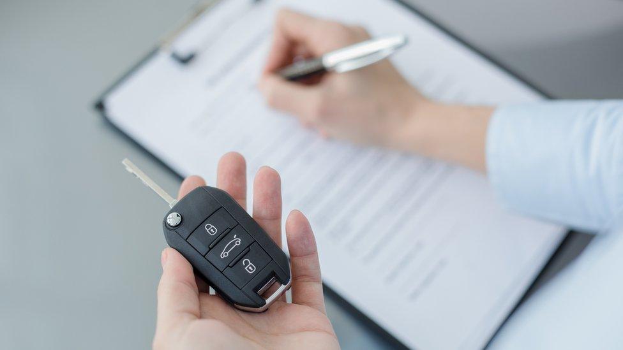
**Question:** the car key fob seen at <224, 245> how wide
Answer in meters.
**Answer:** Approximately 0.04 m.

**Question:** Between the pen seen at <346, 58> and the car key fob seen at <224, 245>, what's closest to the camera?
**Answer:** The car key fob is closer.

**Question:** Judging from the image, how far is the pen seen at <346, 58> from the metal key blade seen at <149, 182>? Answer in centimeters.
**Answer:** Just about 19 cm.

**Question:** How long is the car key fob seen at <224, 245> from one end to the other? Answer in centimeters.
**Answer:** around 12 cm

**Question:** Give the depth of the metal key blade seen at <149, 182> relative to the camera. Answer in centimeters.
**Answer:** About 46 cm.

